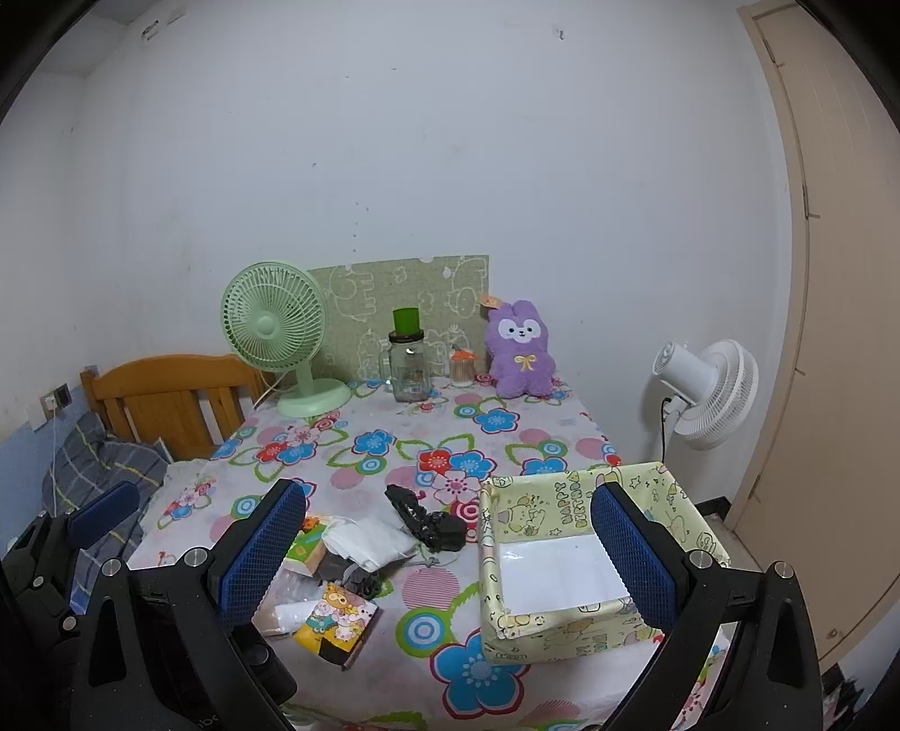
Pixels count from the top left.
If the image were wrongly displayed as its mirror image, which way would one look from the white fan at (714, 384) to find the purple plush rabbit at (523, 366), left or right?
Right.
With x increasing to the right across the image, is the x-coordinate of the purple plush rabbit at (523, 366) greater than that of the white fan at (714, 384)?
No.
